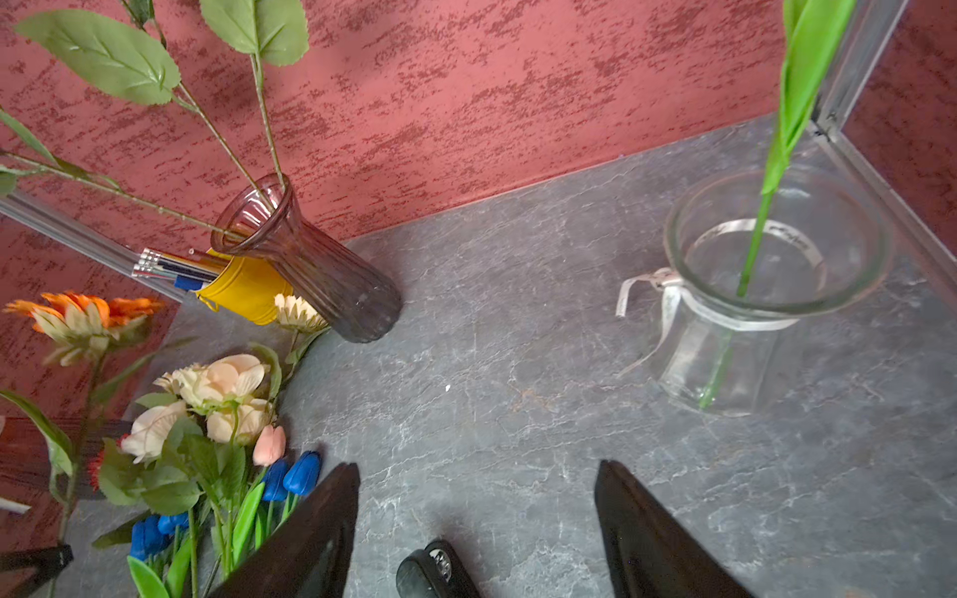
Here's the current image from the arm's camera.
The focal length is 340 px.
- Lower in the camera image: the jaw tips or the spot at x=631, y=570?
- the spot at x=631, y=570
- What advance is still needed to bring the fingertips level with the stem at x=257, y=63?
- approx. 0.266 meters
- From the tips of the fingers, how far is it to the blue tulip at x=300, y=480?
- approx. 0.382 meters
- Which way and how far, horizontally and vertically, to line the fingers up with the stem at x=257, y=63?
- 0.183 meters left and 0.122 meters up
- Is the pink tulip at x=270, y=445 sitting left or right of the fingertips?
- left
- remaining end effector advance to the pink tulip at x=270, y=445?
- approx. 0.236 meters
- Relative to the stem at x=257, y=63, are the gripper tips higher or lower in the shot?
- lower
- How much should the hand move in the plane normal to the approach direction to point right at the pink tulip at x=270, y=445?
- 0.258 meters left and 0.264 meters down
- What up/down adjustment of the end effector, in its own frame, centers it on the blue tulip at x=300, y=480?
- 0.264 meters down
